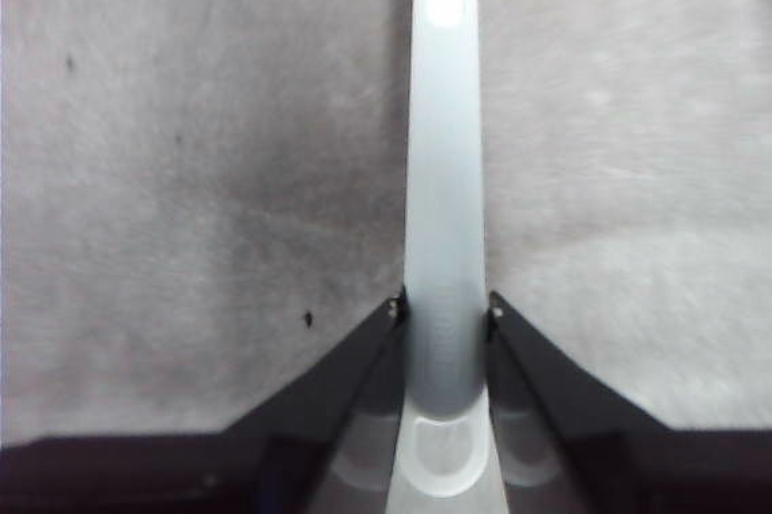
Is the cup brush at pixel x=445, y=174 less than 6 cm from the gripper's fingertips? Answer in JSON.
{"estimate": true}
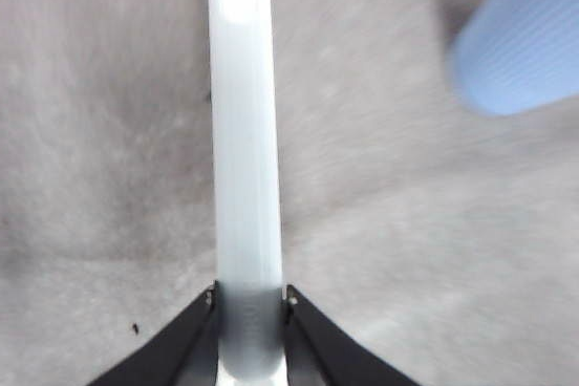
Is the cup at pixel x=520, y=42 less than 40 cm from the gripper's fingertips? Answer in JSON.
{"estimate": true}
